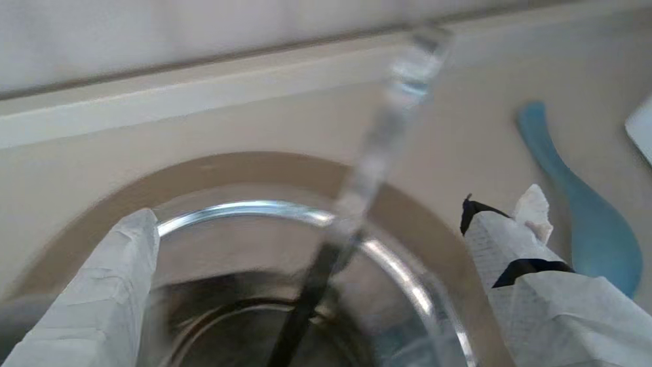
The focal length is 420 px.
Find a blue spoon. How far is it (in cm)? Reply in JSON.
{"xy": [584, 210], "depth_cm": 27.1}
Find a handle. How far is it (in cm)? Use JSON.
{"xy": [375, 144], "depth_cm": 28.8}
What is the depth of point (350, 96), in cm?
30.2
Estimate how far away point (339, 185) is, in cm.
27.4
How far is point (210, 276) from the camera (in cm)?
25.5
